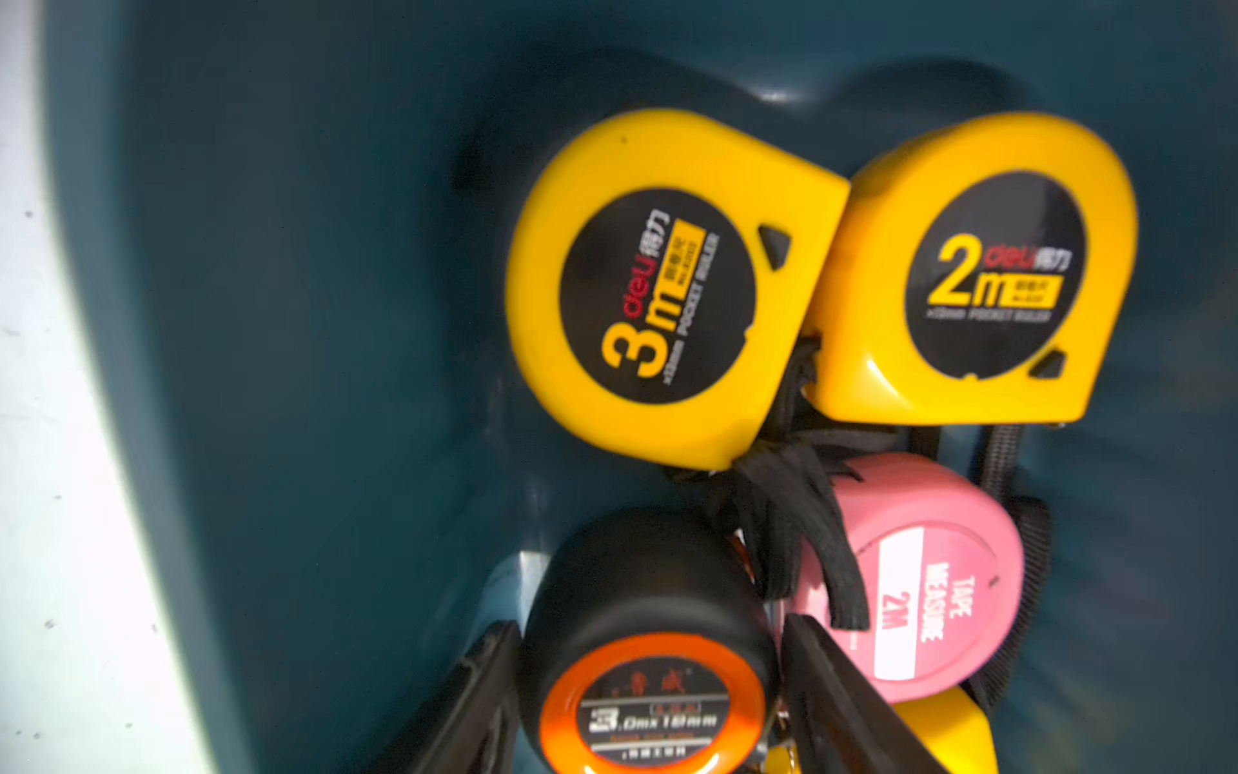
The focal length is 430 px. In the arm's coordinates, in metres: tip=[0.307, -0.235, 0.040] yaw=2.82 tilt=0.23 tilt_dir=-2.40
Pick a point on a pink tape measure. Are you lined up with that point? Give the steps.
Pink tape measure: pixel (939, 589)
Going straight down, the gripper lands at: (633, 632)
Error right in the picture: about 0.072 m
Error up in the picture: about 0.005 m
Picture right, in the arm's axes = (cos(yaw), sin(yaw)) = (cos(2.82), sin(2.82)) = (-0.949, 0.316)
Picture up, in the arm's axes = (-sin(yaw), cos(yaw)) = (-0.316, -0.949)
Move = error right * picture right + error up * picture up = 0.072 * (-0.949, 0.316) + 0.005 * (-0.316, -0.949) = (-0.070, 0.018) m
New position = tip + move = (0.307, -0.235) + (-0.070, 0.018) = (0.237, -0.217) m
Length of the move = sqrt((-0.070)^2 + 0.018^2) = 0.072 m
Lined up (within 0.02 m)? 0.072 >= 0.02, so no
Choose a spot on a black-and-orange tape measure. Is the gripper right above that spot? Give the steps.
Black-and-orange tape measure: pixel (643, 576)
Going straight down, the gripper lands at: (633, 632)
Error right in the picture: about 0.002 m
Error up in the picture: about 0.021 m
Picture right, in the arm's axes = (cos(yaw), sin(yaw)) = (cos(2.82), sin(2.82)) = (-0.949, 0.316)
Picture up, in the arm's axes = (-sin(yaw), cos(yaw)) = (-0.316, -0.949)
Move = error right * picture right + error up * picture up = 0.002 * (-0.949, 0.316) + 0.021 * (-0.316, -0.949) = (-0.009, -0.019) m
New position = tip + move = (0.307, -0.235) + (-0.009, -0.019) = (0.298, -0.254) m
Length of the move = sqrt((-0.009)^2 + (-0.019)^2) = 0.021 m
Lined up (within 0.02 m)? 0.021 >= 0.02, so no
